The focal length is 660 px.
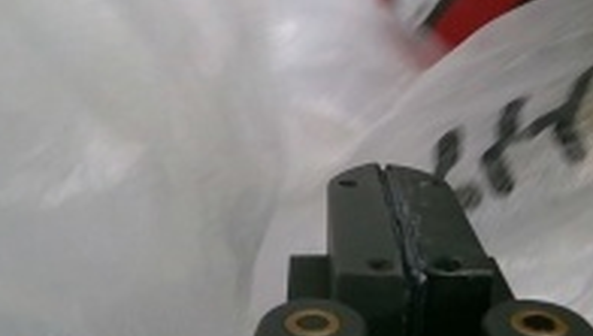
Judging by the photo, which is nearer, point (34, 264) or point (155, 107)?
point (34, 264)

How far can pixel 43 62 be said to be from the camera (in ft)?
0.49

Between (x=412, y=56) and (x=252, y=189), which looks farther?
(x=412, y=56)

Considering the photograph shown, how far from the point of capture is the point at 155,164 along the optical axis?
0.15 m

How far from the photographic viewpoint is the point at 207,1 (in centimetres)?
17.1

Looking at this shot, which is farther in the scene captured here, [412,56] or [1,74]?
[412,56]

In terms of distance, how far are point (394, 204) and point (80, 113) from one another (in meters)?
0.08

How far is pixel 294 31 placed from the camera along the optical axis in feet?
0.57

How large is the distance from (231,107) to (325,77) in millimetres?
27

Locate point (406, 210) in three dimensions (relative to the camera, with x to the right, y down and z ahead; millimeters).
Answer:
(16, 6, 93)

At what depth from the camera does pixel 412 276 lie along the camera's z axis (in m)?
0.08

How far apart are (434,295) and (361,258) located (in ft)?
0.03

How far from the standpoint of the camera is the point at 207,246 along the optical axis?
0.14m

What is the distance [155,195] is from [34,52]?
42mm

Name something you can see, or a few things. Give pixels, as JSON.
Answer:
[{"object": "film", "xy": [337, 101]}]

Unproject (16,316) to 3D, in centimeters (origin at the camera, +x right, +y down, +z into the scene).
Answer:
(-5.3, 2.8, 12.4)

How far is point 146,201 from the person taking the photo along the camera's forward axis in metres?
0.14

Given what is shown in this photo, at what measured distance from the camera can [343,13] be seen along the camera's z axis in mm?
181
